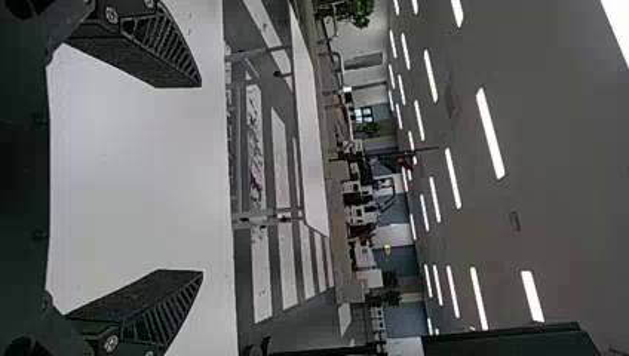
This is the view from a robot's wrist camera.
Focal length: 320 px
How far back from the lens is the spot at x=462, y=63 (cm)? 517.3 cm, roughly.
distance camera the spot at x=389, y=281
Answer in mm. The spot at x=389, y=281 sits about 11115 mm away.
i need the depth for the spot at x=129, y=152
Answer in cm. 40.5 cm from the camera.
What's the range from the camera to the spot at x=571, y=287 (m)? Looks like 2.929 m.
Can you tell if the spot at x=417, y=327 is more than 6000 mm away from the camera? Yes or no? Yes
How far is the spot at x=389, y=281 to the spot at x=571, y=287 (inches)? Best guess: 338.2 in.
